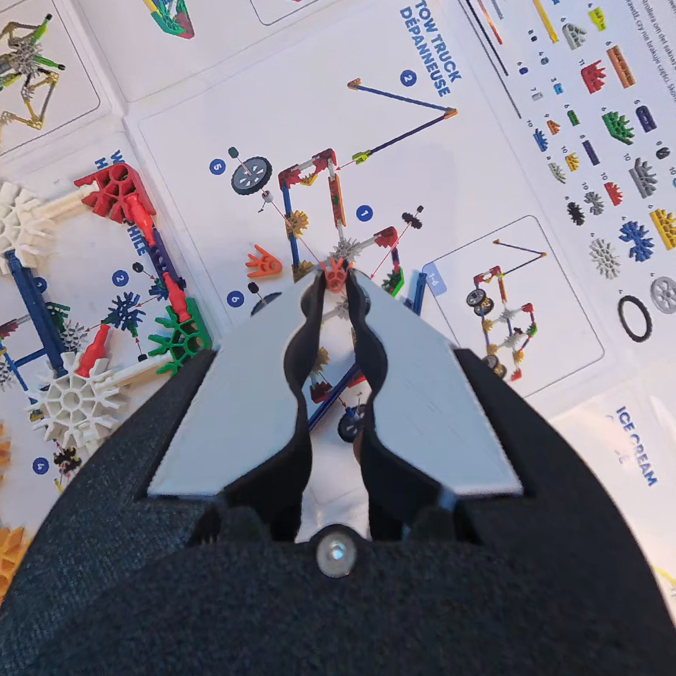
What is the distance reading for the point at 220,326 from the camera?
156 millimetres

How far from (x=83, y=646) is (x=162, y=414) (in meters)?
0.039

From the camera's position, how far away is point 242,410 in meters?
0.080

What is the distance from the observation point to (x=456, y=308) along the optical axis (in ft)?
0.507

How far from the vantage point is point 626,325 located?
152mm

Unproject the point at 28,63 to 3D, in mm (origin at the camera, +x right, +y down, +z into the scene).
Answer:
(-130, -116, 150)

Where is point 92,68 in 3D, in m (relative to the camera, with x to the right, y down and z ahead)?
(-0.103, -0.114, 0.151)

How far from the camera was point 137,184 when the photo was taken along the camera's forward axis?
0.148 metres

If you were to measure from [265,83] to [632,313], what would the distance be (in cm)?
18.0

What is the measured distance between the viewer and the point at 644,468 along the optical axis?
0.155 m

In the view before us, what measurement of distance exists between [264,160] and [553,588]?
0.159 meters

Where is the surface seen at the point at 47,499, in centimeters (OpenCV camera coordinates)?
(-11.9, 6.5, 16.0)

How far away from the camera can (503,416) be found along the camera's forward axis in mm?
78

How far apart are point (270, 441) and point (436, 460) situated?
0.102 ft

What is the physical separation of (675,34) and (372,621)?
233 mm

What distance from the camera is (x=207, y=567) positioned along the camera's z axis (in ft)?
0.173

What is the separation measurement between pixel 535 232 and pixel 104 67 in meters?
0.194

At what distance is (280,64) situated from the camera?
0.150 meters
